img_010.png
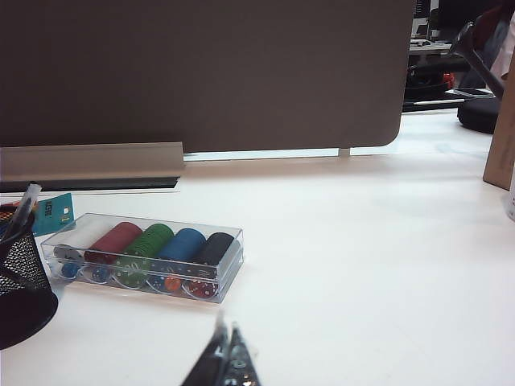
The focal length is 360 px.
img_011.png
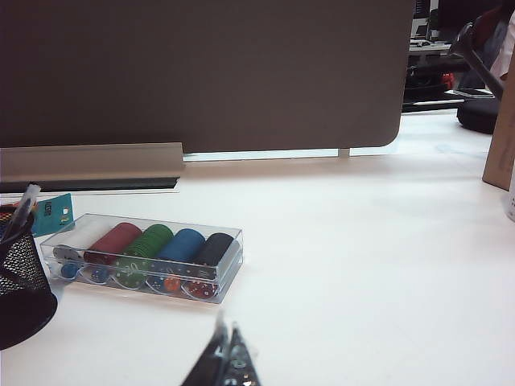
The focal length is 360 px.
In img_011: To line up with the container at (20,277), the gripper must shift left.
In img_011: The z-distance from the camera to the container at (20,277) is 12.6 inches.
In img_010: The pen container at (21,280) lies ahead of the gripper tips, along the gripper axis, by 6.4 inches.
